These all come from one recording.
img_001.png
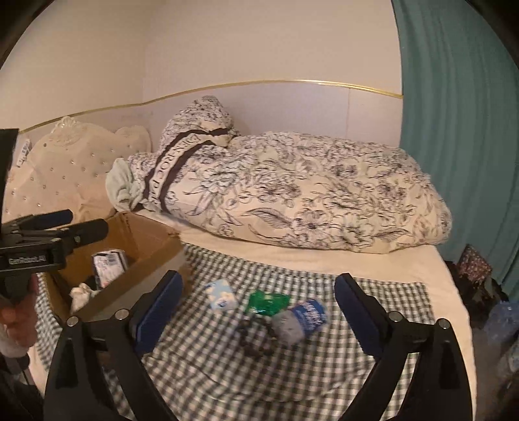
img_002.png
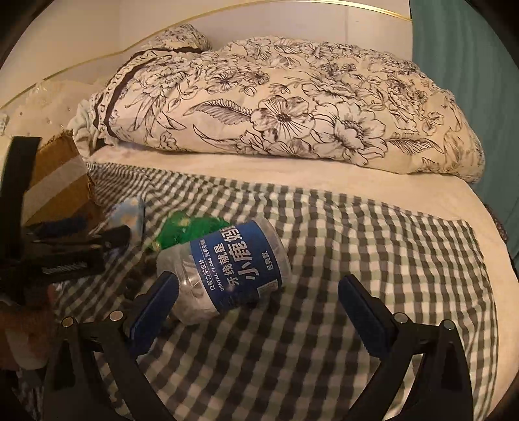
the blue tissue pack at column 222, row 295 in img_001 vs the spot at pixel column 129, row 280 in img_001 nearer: The spot at pixel column 129, row 280 in img_001.
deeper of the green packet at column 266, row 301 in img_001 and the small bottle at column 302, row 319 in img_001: The green packet.
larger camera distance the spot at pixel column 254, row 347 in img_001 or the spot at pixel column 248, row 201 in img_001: The spot at pixel column 248, row 201 in img_001.
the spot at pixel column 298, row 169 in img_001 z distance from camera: 657 mm.
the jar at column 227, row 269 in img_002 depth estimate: 121 mm.
